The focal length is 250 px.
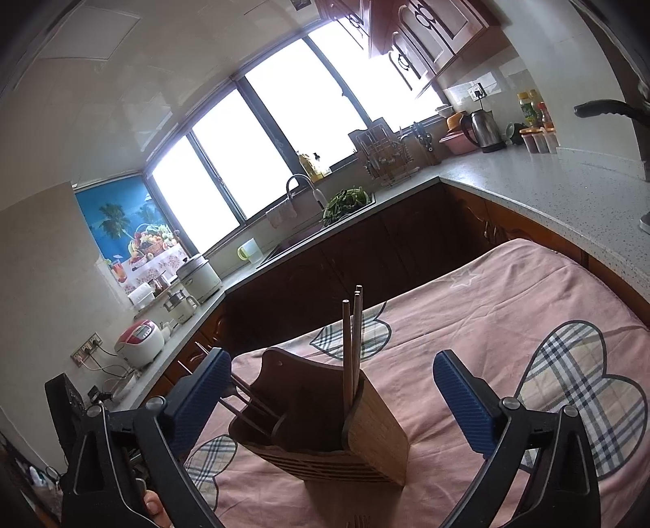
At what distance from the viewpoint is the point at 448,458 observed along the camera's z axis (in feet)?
0.629

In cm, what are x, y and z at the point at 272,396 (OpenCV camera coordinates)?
(-6.2, 12.5, 24.1)

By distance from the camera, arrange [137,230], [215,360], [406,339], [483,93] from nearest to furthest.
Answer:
1. [215,360]
2. [406,339]
3. [483,93]
4. [137,230]

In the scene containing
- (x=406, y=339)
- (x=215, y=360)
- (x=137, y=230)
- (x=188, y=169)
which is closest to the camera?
(x=215, y=360)

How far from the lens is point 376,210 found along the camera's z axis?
1.180 meters

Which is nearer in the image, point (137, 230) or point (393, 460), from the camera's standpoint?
point (393, 460)

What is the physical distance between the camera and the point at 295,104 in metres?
1.618

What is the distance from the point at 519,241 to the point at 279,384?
500 mm

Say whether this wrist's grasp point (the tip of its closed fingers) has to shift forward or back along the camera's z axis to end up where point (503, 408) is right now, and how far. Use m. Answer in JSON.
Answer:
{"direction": "back", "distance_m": 0.068}

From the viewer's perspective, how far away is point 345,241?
1.277 metres

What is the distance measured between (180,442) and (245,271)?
1.751m

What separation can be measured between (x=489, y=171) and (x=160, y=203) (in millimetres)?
2671

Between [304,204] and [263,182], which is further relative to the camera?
[263,182]

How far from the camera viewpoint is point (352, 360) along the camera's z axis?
0.175 m

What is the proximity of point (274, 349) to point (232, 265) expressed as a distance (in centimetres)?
204.5

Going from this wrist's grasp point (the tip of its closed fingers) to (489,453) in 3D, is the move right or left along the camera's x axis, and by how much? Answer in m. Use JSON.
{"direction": "right", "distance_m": 0.052}

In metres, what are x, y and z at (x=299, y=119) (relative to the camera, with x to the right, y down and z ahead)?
(-0.245, -1.253, 1.670)

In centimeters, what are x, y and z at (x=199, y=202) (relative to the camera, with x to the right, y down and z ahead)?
(-124.2, -72.4, 207.1)

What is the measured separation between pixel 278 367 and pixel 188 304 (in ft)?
4.979

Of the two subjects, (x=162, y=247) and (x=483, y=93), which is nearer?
(x=483, y=93)

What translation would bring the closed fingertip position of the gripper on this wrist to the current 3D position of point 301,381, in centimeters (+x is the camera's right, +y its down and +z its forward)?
(-2.8, 5.9, 8.9)

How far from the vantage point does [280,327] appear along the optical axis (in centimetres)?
159.1

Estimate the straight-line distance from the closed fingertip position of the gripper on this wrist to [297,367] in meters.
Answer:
0.099

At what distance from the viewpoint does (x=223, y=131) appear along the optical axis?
176.3 cm

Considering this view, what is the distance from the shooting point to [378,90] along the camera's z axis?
1483 mm

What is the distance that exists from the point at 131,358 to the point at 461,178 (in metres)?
1.788

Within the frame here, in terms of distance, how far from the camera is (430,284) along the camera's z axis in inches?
18.97
